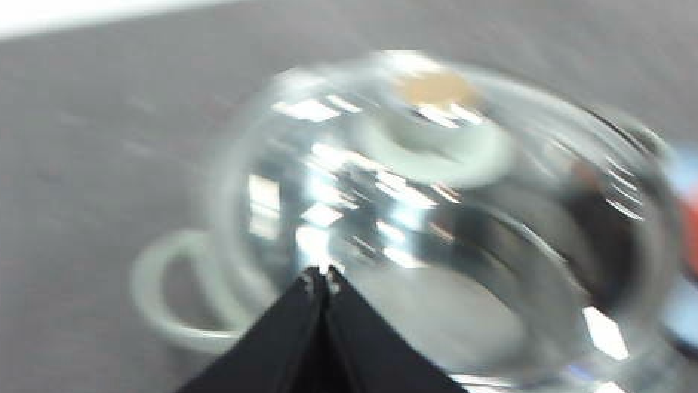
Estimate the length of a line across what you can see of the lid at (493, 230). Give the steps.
Actual span ≈ 22.7 cm
Opposite edges: (228, 138), (665, 291)
Apparent span = √((665 - 228)² + (291 - 138)²) = 463 px
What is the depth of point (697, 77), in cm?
65.6
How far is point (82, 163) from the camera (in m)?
0.575
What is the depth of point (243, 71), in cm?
68.4
